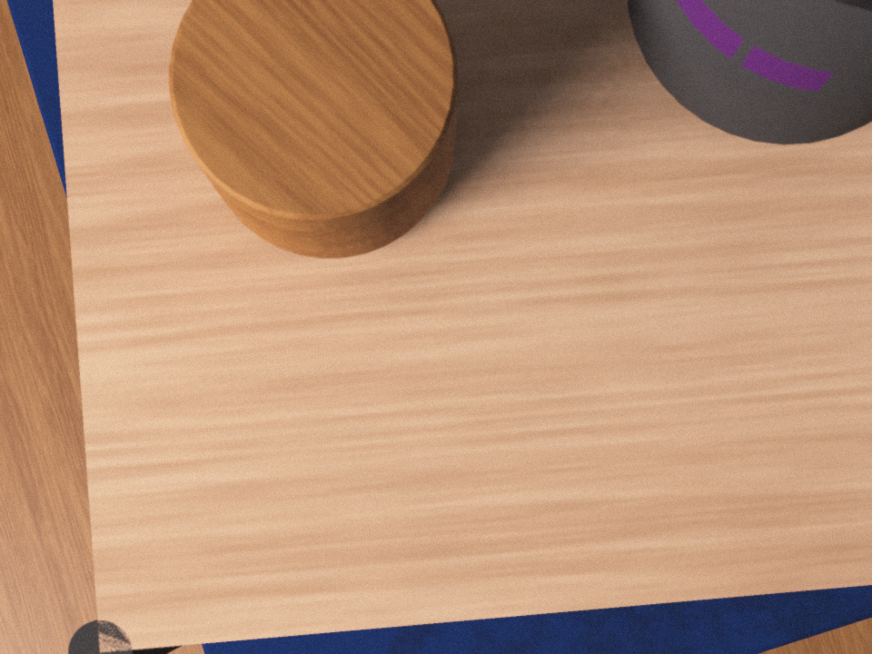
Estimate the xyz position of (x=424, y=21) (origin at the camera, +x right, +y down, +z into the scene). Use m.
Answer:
(-0.002, -0.055, 0.373)

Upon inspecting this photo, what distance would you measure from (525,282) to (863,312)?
0.070 meters

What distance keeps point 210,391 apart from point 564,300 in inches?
2.96

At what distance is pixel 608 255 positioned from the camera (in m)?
0.429

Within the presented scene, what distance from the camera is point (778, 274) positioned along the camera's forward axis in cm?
42.8

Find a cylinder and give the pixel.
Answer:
[319,115]

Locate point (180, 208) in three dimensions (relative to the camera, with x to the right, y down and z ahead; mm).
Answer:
(-53, -25, 430)

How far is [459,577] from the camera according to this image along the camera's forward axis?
423 mm

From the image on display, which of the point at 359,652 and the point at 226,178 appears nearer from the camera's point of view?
the point at 226,178

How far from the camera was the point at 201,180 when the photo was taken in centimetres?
43.0

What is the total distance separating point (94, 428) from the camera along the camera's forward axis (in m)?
0.426

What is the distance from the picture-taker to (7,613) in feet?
5.327

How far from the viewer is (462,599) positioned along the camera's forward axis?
0.423m

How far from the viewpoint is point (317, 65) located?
14.65 inches

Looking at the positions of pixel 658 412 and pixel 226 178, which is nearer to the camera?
pixel 226 178

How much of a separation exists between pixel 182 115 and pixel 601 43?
0.337 ft

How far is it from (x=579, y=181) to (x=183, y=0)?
9.1 centimetres

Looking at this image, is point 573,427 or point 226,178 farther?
point 573,427
